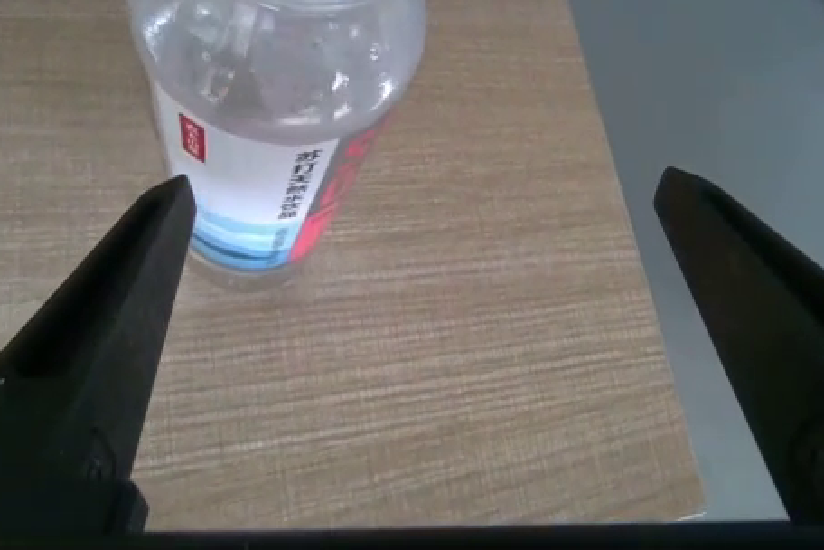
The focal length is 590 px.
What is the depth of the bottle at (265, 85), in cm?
10.8
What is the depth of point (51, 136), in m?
0.243
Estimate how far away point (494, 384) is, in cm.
25.8
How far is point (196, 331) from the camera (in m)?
0.233
